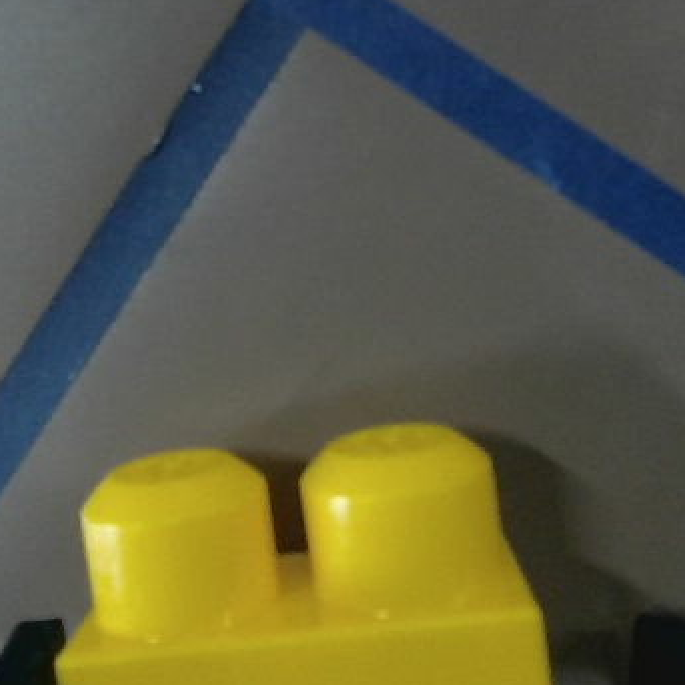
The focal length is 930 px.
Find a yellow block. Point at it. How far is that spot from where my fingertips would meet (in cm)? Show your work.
Where the fingertips would meet: pixel (353, 633), depth ≈ 16.0 cm
Yellow block: pixel (381, 651), depth ≈ 11.7 cm
Forward = object depth - fingertip depth = 11.7 - 16.0 = -4.3 cm
Right of the fingertips ≈ 0.0 cm
Down from the fingertips ≈ -1.3 cm
Total distance = √(forward² + right² + down²) = √((-4.3)² + 0.0² + (-1.3)²) = 4.5 cm
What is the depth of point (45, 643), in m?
0.137
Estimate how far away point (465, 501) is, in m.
0.125
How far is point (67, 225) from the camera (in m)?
0.147
